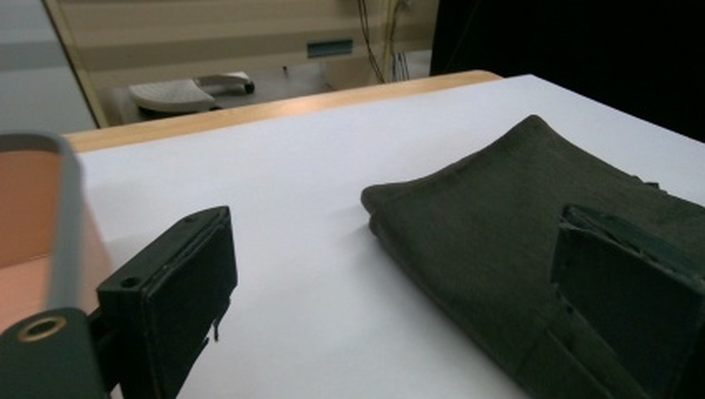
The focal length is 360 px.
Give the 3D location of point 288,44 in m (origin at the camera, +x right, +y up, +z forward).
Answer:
(-0.255, 0.617, 1.425)

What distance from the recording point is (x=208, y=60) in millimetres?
1317

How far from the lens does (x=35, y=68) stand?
1058 millimetres

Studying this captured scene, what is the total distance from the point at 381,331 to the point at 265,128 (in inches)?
11.00

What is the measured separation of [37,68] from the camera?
1.059 metres

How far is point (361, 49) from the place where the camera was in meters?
1.592

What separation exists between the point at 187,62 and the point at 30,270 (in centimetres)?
123.8

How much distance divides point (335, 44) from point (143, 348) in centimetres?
160.9

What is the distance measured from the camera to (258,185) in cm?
32.6

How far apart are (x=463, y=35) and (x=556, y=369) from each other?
141.4 cm

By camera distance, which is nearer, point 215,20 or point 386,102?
point 386,102

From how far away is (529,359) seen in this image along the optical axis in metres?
0.191

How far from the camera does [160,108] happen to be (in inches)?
64.66

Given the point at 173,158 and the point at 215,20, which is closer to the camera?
the point at 173,158

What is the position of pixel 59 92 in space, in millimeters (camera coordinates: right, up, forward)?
(-916, 335, 1114)

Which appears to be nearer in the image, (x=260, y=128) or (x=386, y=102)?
(x=260, y=128)

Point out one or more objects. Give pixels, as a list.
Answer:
- cloth (516, 225)

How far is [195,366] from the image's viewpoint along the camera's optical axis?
7.62 inches
